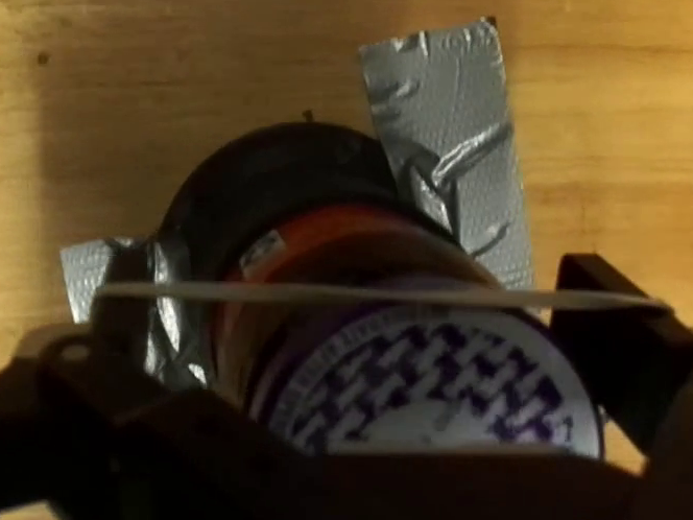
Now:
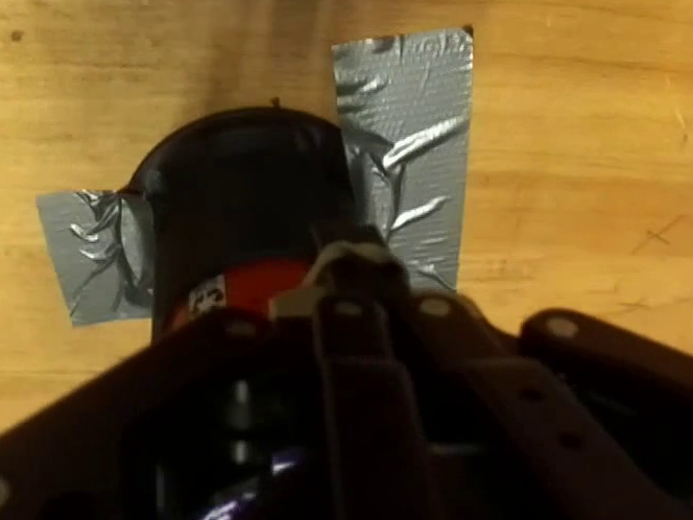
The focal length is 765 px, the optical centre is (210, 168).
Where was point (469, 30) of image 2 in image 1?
[491, 22]
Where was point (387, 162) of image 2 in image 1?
[436, 178]
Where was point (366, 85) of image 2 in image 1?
[399, 89]
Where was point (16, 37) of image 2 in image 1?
[42, 59]
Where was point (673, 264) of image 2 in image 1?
out of view
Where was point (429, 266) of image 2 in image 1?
hidden
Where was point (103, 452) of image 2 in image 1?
on the gripper
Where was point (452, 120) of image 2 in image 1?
[494, 125]
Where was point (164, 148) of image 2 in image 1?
[195, 177]
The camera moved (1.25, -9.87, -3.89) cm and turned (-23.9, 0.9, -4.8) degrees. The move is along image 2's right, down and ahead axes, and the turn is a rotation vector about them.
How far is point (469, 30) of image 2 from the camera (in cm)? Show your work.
Same point in image 1: (491, 22)
Lens distortion: small
Corrected for the turn = (491, 22) rotated by (23.9, -0.9, 4.8) degrees = (556, -328)
Shift in y = -328 - 30 = -358 px
Pixels from centre = -328 - 168 = -496 px
Depth = (focal length × move down - pixels from centre × move ahead) / shift = (765 × (-9.87) - (-496) × (-3.89)) / (-358) = (-7550.55 - 1929.44) / (-358) = -9479.99 / (-358) = 26.5 cm
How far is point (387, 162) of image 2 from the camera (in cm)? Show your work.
Same point in image 1: (436, 178)
Lens distortion: small
Corrected for the turn = (436, 178) rotated by (23.9, -0.9, 4.8) degrees = (453, -137)
Shift in y = -137 - 162 = -299 px
Pixels from centre = -137 - 168 = -305 px
Depth = (focal length × move down - pixels from centre × move ahead) / shift = (765 × (-9.87) - (-305) × (-3.89)) / (-299) = (-7550.55 - 1186.45) / (-299) = -8737 / (-299) = 29.2 cm
